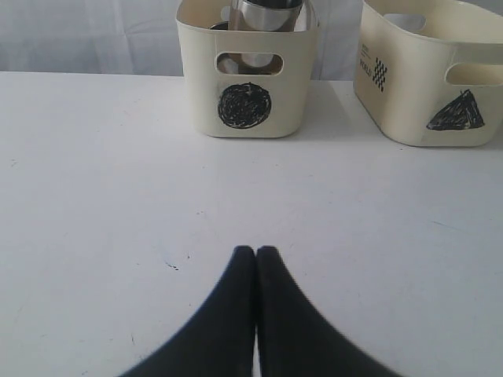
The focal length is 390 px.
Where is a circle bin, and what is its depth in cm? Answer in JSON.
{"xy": [236, 104], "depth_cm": 47.8}
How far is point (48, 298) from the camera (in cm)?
30.1
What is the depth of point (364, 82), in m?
0.596
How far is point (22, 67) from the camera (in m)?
0.761
